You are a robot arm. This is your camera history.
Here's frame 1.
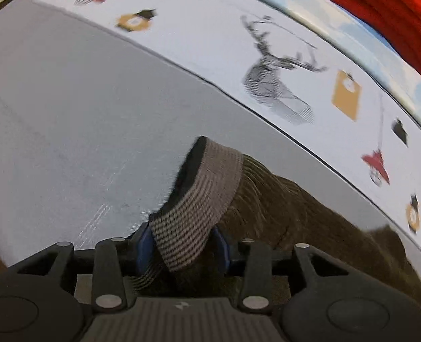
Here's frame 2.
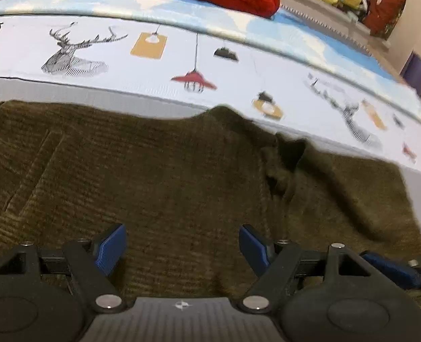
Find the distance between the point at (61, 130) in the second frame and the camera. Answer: It's roughly 22.5 centimeters from the lens.
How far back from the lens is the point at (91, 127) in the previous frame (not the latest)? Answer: It's about 27.1 centimeters away.
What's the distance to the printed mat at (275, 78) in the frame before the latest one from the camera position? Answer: Its depth is about 37.1 centimeters.
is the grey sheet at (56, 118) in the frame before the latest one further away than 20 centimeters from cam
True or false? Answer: true
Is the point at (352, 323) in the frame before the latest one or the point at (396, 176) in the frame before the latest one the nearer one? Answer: The point at (352, 323) in the frame before the latest one is nearer the lens.
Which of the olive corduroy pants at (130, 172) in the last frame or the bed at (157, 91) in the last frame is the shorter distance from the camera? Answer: The olive corduroy pants is closer.
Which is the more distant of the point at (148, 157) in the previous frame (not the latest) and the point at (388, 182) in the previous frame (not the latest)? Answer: The point at (388, 182) in the previous frame (not the latest) sits farther back.
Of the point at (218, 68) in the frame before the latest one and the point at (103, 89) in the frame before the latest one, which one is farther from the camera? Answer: My answer is the point at (218, 68) in the frame before the latest one.
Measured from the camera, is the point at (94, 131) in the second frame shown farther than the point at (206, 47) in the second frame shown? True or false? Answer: false
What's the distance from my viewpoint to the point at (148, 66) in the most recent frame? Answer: Roughly 40.4 centimeters.
